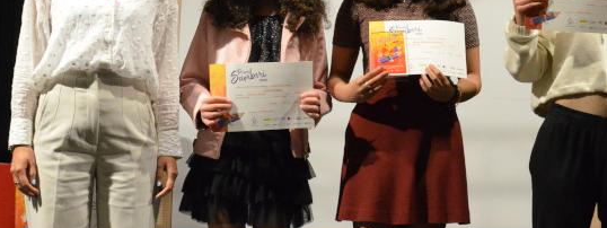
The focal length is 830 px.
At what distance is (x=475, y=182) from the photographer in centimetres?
731

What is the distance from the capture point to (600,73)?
1932mm

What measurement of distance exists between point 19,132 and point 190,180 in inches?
19.0

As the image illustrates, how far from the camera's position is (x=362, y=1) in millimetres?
2221

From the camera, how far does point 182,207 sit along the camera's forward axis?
2274 millimetres

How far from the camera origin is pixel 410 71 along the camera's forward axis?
2016mm

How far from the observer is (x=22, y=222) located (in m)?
6.10

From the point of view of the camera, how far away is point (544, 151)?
6.45 feet

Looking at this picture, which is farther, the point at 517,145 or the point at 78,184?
the point at 517,145

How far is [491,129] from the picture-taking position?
7268mm

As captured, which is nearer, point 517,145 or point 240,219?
point 240,219

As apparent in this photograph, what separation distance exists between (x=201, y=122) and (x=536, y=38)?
0.88 m

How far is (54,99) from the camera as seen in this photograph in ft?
6.54

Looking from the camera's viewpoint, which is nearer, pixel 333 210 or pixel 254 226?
pixel 254 226

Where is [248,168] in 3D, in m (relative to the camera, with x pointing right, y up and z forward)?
(-0.14, -0.14, 2.25)

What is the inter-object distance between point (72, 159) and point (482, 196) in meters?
5.78

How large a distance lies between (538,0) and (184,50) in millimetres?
5740

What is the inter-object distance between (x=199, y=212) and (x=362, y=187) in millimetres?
441

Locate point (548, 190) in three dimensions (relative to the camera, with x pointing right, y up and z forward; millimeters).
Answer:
(588, -184, 1946)

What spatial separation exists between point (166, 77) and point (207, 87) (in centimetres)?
24

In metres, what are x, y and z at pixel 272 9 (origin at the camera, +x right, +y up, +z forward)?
(-0.08, 0.28, 2.30)
